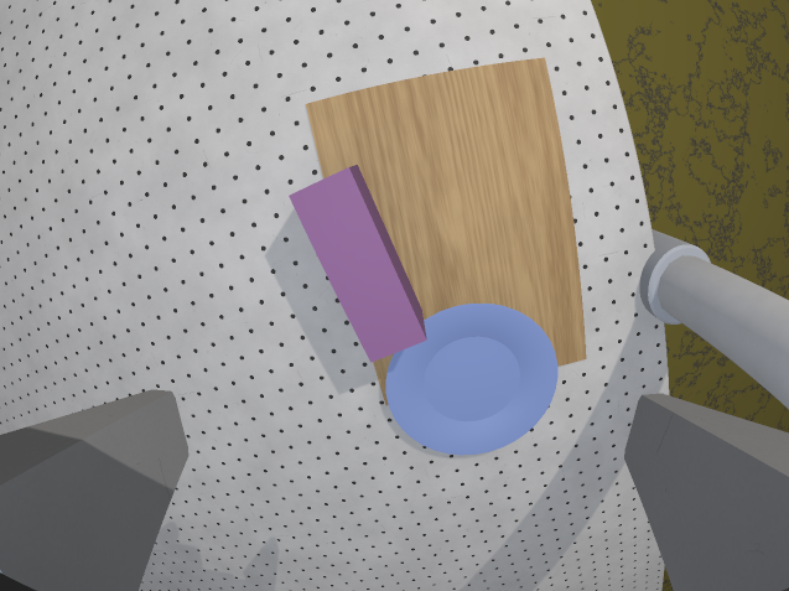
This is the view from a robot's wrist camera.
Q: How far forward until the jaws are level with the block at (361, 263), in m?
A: Looks like 0.263 m.
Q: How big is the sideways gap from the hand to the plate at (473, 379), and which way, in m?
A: That's 0.067 m right.
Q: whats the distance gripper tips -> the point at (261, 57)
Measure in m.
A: About 0.390 m straight-line.
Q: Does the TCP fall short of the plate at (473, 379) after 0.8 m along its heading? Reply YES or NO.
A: NO.
